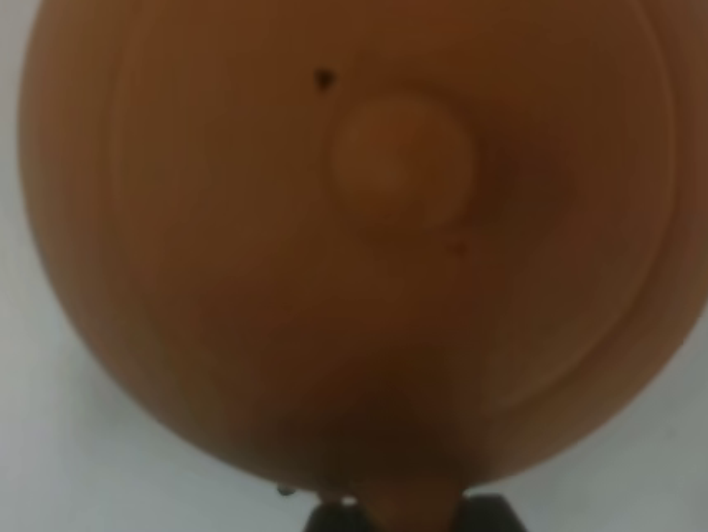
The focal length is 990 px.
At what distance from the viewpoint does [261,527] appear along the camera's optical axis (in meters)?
0.17

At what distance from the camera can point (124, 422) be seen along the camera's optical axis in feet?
0.56

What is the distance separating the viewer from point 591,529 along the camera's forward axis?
174 mm

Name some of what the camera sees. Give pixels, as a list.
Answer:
- round reddish-brown clay teapot (383, 190)

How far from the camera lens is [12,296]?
0.17 m

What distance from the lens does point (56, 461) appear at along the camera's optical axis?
6.70 inches

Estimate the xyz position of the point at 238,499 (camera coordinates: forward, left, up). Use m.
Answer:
(0.172, 0.020, -0.040)

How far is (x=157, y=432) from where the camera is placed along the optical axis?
0.17m

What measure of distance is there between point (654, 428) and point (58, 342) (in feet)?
0.34

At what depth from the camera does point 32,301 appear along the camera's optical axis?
0.17m

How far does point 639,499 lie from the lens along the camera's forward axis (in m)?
0.17

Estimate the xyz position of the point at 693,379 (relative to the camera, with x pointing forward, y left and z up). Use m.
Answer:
(0.172, -0.059, -0.020)
